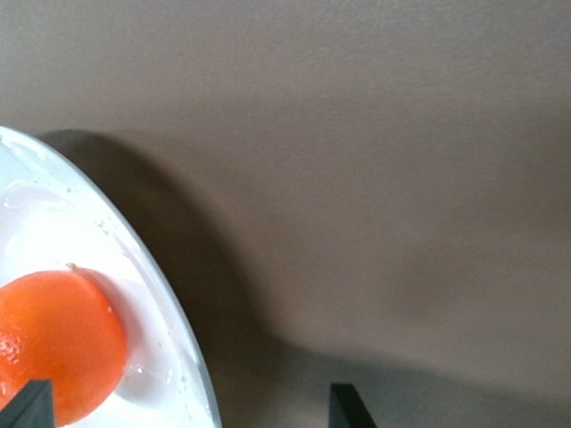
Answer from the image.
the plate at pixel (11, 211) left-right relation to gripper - Left
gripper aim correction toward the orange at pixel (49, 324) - 7 centimetres left, 1 centimetre up
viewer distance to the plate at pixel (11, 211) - 25 centimetres
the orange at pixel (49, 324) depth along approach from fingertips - 4 centimetres
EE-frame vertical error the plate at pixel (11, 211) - 5 centimetres up
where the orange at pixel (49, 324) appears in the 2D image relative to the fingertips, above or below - Above
